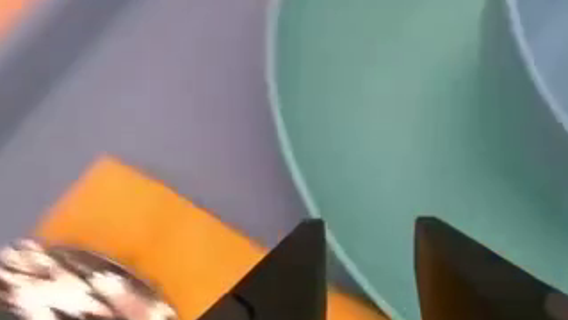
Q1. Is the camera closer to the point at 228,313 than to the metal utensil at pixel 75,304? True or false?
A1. true

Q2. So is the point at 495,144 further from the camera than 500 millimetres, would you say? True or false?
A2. false

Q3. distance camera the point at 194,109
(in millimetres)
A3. Around 226 millimetres.

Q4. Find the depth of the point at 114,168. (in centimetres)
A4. About 21.1 centimetres.

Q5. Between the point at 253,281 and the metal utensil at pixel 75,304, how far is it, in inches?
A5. Roughly 4.9 inches in a straight line.

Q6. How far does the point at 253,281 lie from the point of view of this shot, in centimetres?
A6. Roughly 8.0 centimetres from the viewpoint.

